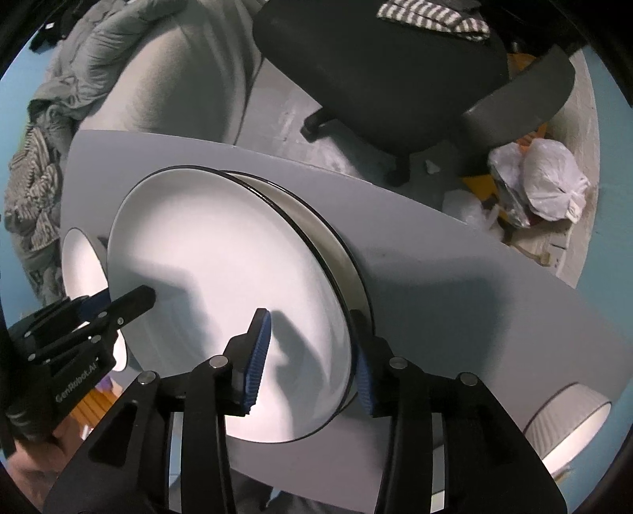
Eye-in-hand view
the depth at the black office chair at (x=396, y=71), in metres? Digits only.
0.272
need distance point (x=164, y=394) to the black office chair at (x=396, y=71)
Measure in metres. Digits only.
0.426
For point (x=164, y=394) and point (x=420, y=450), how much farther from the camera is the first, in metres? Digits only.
0.023
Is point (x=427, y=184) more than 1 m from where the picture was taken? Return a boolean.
false
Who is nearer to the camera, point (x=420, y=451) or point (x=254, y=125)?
point (x=420, y=451)
